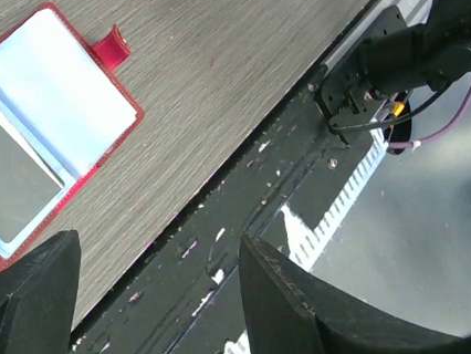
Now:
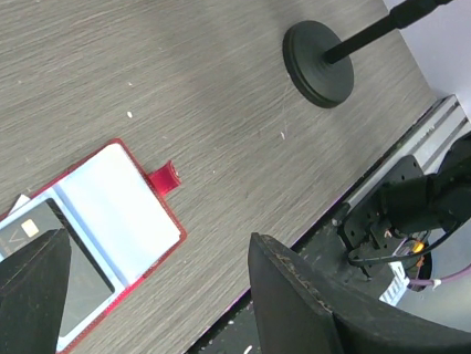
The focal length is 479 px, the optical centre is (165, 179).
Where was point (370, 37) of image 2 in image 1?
out of view
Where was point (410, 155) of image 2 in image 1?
[393, 6]
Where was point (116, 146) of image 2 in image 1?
[48, 13]
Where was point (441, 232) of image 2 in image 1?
[428, 93]
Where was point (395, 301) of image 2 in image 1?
[373, 167]
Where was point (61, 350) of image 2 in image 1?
[9, 256]
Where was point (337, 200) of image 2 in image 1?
[314, 62]
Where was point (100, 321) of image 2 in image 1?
[51, 220]
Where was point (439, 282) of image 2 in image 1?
[418, 144]
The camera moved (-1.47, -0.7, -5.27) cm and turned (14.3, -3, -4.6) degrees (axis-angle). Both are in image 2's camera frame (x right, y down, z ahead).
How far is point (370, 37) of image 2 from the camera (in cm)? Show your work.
Match in image 1: out of view, so can't triangulate
Estimated depth: about 51.1 cm
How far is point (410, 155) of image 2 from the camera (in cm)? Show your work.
Match in image 1: (393, 6)
Lens distortion: small
With the camera's turn undone = (393, 6) rotated by (-14.3, 3, 4.6) degrees = (420, 148)
Shift in x = 420 - 410 = 10 px
Pixels from centre = 420 - 165 = 255 px
Depth = (focal length * move right - pixels from centre * move ahead) / shift = (479 * (-1.47) - 255 * (-5.27)) / 10 = (-704.13 - (-1343.85)) / 10 = 639.72 / 10 = 64.0 cm
